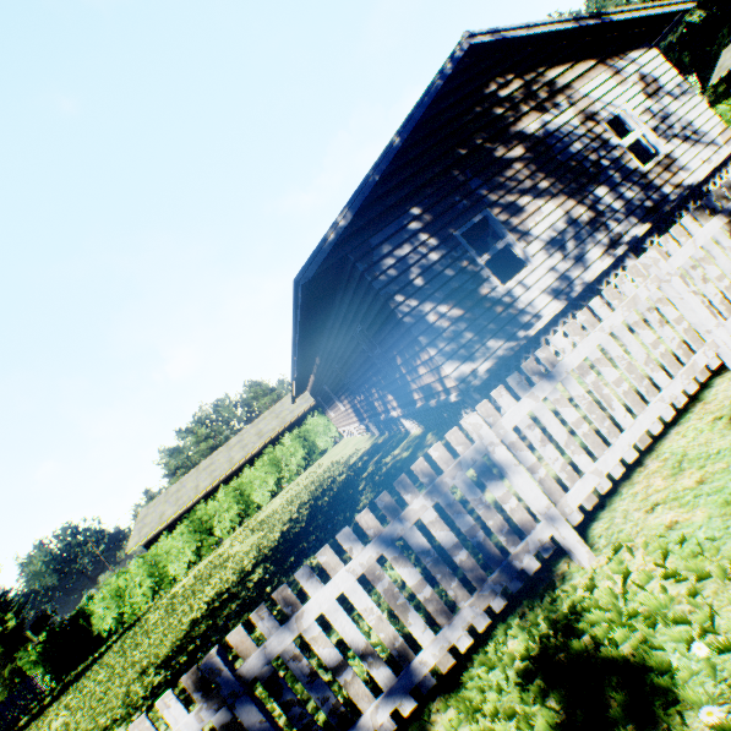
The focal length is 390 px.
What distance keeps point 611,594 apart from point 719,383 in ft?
8.24

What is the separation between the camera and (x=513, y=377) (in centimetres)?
337

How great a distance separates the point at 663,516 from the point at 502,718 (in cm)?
182

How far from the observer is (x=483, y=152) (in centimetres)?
860

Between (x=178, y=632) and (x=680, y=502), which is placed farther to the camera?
(x=178, y=632)

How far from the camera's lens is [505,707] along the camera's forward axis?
8.42ft

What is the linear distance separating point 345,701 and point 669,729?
2.78m

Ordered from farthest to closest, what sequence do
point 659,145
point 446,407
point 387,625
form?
1. point 659,145
2. point 446,407
3. point 387,625

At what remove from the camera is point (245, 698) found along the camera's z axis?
251 centimetres

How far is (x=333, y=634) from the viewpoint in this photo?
15.7 ft

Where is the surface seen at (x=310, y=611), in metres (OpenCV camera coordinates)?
(-0.38, 1.70, 2.72)

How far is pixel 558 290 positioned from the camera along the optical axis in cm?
827

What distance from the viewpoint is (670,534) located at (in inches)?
111

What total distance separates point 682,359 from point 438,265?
482cm

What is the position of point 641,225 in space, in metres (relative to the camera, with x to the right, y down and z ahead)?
(6.24, -3.17, 9.00)

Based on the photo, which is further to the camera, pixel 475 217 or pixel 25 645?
pixel 25 645

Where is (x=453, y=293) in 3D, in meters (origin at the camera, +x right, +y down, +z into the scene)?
(1.74, -1.44, 7.80)

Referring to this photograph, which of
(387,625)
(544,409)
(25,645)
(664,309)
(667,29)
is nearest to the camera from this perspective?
(387,625)

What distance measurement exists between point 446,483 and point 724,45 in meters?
85.0

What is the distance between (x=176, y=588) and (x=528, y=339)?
23.2 meters

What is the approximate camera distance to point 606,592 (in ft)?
8.90

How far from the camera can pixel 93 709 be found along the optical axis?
33.1 feet

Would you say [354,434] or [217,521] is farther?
[217,521]
